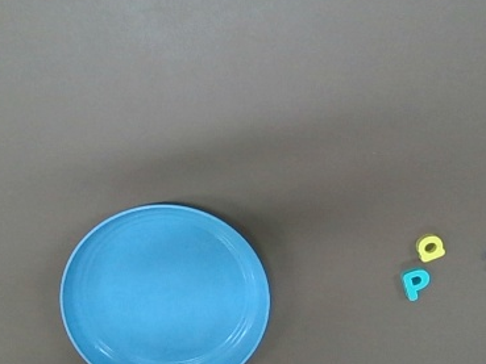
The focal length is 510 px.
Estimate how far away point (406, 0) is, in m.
0.439
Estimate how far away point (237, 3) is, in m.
0.438
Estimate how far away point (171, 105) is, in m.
0.459
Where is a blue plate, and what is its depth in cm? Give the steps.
Position in the image: (166, 292)
Endpoints: (61, 300), (269, 300)
Span in the image = 269 - 61 = 208 px
True span ≈ 19.7 cm
Depth = focal length * true span / span in the image = 510 * 19.7 / 208 = 48.3 cm
